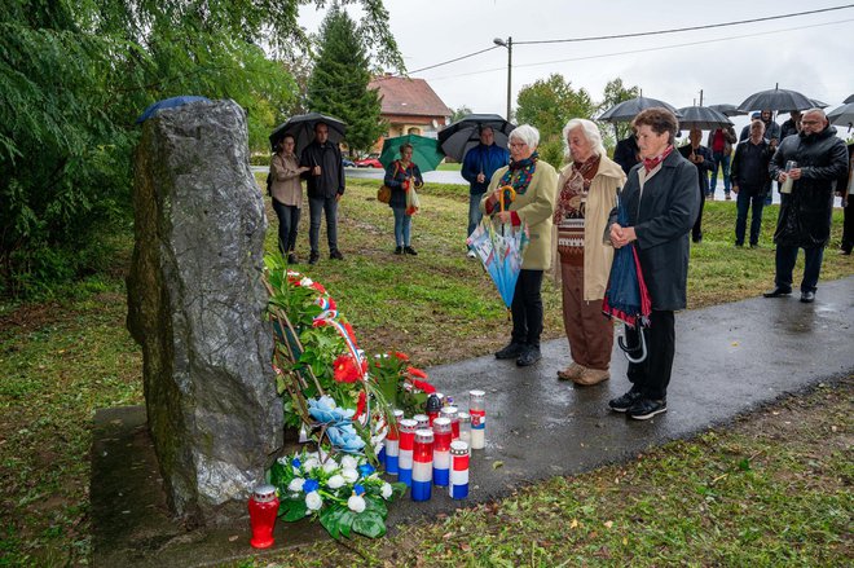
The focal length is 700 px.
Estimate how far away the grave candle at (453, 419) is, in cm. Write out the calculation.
Opposite edges: (449, 405), (453, 439)
Actual span ≈ 18.2 cm
Apparent span = √((453 - 449)² + (439 - 405)²) = 34 px
Depth = focal length · actual span / apparent span = 700 · 18.2 / 34 = 374.7 cm
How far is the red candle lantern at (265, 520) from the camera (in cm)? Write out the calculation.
Opposite edges: (263, 484), (263, 549)
Actual span ≈ 28.3 cm
Apparent span = 549 - 484 = 65 px
Depth = focal length · actual span / apparent span = 700 · 28.3 / 65 = 304.8 cm
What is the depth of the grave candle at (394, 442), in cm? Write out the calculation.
Opposite edges: (396, 409), (389, 474)
Actual span ≈ 33.9 cm
Apparent span = √((396 - 389)² + (474 - 409)²) = 65 px
Depth = focal length · actual span / apparent span = 700 · 33.9 / 65 = 365.1 cm
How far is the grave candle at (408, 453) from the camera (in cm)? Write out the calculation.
Opposite edges: (409, 419), (402, 483)
Actual span ≈ 32.3 cm
Apparent span = √((409 - 402)² + (483 - 419)²) = 64 px
Depth = focal length · actual span / apparent span = 700 · 32.3 / 64 = 353.3 cm
